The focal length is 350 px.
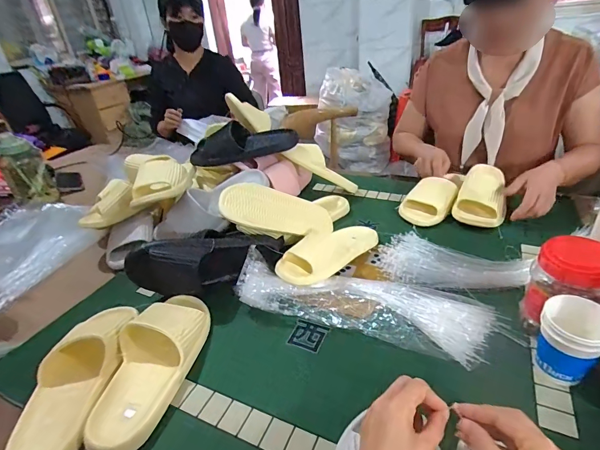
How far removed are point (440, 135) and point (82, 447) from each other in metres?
1.064

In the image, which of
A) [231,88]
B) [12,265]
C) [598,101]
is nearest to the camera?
[12,265]

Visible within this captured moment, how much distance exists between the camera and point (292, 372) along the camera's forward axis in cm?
51.3

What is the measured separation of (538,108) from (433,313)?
706mm

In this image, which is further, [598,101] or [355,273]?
[598,101]

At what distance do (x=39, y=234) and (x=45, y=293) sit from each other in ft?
1.103

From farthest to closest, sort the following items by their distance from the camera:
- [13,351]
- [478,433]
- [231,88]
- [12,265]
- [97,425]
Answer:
[231,88] → [12,265] → [13,351] → [97,425] → [478,433]

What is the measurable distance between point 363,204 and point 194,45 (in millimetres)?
1176

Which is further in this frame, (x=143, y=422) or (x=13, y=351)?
(x=13, y=351)

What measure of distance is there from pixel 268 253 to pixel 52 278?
1.672 feet

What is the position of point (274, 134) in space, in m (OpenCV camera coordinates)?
(-0.063, -0.228, 0.891)

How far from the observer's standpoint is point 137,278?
0.661 meters

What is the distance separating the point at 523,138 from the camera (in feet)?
3.088

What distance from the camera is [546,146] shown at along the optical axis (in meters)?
0.944

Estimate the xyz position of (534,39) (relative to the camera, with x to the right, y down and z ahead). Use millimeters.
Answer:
(556, -441, 843)

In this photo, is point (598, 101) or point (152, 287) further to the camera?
point (598, 101)

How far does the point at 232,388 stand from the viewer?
1.614 feet

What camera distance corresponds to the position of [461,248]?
75.0cm

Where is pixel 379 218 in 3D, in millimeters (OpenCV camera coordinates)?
(200, -16, 895)

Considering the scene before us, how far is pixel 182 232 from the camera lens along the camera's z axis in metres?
0.814

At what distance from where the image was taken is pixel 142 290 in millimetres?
704

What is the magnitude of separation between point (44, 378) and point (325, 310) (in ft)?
1.386

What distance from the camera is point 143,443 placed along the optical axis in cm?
43.5
